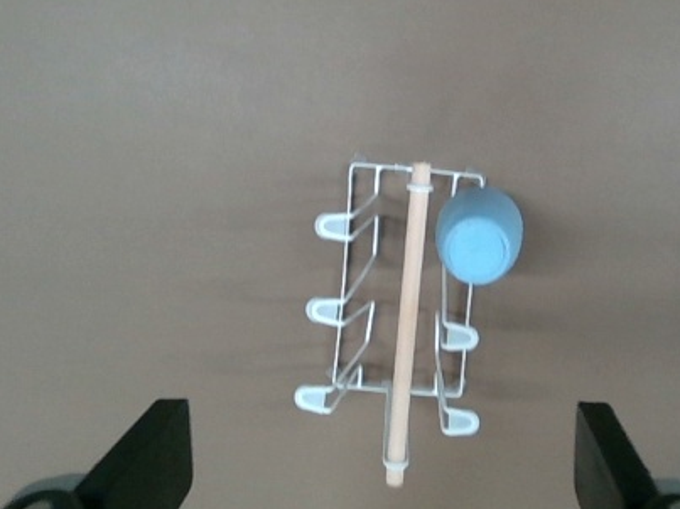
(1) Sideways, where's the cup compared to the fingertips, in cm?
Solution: right by 5.3cm
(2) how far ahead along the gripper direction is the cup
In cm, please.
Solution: 33.7cm
